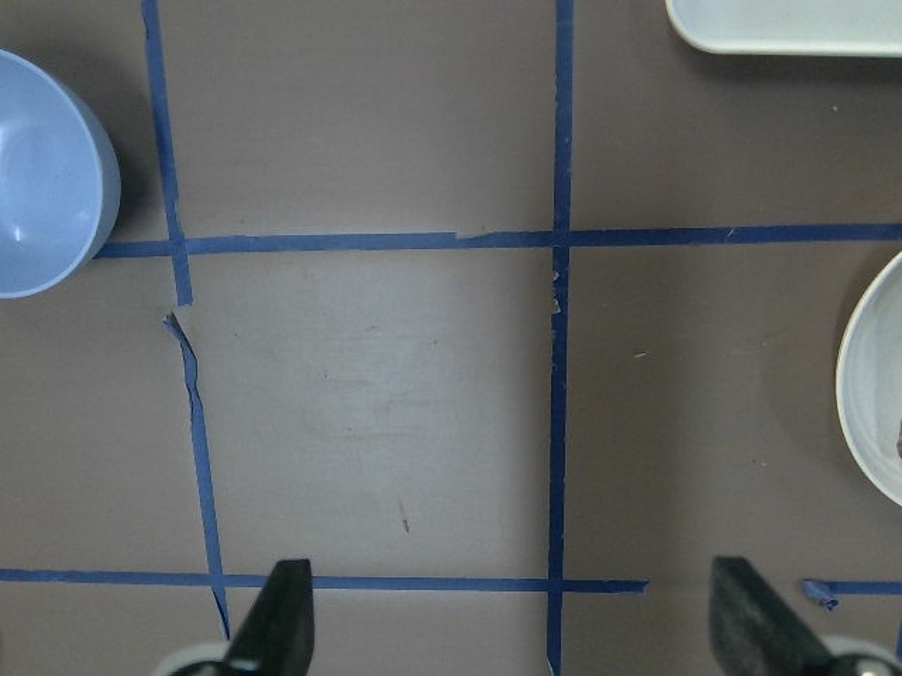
Input: Lining up with the blue bowl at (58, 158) — what's the left/right and up/down move for the gripper in centimeters?
Output: 25.5 left and 14.1 up
Input: Along the approach vector, what's the offset from the TCP to the blue bowl in centimeters? Number only.
Output: 25.1
